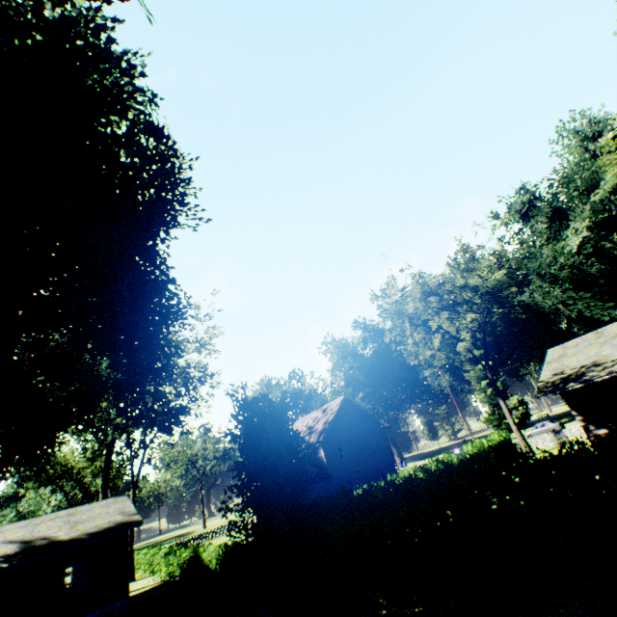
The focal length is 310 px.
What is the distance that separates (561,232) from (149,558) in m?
67.6

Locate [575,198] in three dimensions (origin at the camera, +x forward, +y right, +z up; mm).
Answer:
(46156, 39882, 16515)

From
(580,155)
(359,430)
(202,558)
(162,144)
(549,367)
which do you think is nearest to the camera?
(162,144)

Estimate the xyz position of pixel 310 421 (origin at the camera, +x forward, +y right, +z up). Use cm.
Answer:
(4056, 32, -1489)

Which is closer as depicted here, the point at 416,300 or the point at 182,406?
the point at 416,300

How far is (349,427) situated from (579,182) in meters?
48.6

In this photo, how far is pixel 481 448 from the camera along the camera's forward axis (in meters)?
28.3

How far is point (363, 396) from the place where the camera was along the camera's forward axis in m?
72.6

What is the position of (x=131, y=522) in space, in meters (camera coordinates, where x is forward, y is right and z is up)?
(18.81, -10.79, -13.02)

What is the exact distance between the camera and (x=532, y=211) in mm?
51969

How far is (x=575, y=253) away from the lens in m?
42.8

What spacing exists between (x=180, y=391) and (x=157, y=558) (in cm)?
1503

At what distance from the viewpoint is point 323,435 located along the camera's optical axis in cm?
3384

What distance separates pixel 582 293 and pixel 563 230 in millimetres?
11872

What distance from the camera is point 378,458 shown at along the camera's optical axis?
37094mm

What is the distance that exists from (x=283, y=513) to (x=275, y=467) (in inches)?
66.3

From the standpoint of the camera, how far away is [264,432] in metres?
14.1

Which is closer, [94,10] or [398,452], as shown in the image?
[94,10]

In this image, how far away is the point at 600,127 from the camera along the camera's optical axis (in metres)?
41.4

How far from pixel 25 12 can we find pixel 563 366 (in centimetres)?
2587

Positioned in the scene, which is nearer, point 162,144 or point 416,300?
point 162,144

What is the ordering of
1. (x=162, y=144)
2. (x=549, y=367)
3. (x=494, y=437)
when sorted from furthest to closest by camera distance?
(x=494, y=437) > (x=549, y=367) > (x=162, y=144)

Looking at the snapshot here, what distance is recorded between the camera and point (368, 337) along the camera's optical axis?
7975 centimetres
